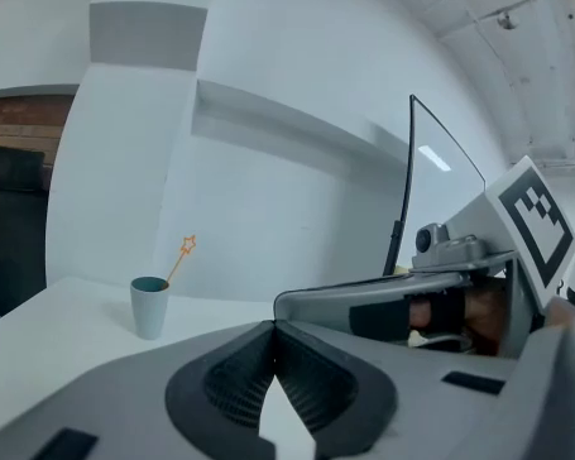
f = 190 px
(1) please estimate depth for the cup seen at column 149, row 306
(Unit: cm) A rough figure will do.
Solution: around 30 cm
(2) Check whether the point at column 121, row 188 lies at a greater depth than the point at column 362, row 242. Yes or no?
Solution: no
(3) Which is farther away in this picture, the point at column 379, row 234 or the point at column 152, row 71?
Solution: the point at column 379, row 234
